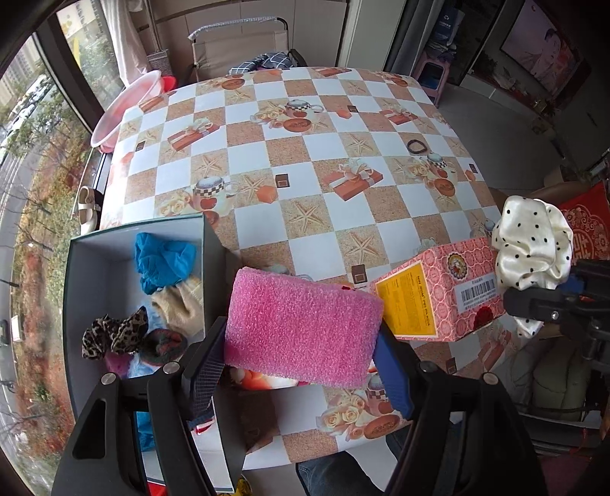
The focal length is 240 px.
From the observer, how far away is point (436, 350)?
27.7cm

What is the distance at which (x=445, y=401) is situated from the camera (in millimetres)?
54

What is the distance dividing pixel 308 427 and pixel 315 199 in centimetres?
31.2

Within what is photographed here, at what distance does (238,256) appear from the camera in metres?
0.302

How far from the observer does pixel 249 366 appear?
0.318 feet

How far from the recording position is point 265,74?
406mm

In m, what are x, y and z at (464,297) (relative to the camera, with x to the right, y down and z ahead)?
(0.129, 0.029, 0.148)

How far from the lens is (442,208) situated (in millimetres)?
349

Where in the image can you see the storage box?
[92, 267]

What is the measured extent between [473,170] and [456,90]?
2.102m

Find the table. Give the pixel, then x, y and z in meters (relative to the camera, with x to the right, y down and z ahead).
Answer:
[290, 160], at (-0.014, -0.158, 0.351)

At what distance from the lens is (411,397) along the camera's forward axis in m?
0.062

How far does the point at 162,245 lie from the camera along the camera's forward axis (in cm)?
24.6

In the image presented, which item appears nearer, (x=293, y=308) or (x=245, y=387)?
(x=293, y=308)

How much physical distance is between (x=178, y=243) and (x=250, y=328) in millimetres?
207

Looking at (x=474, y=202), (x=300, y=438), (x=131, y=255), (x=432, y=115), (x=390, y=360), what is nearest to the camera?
(x=390, y=360)

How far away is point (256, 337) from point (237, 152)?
0.340 m

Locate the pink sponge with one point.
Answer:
[301,324]

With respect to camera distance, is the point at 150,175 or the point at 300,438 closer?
the point at 300,438

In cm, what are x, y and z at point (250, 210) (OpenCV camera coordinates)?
(-6.9, -7.1, 32.1)
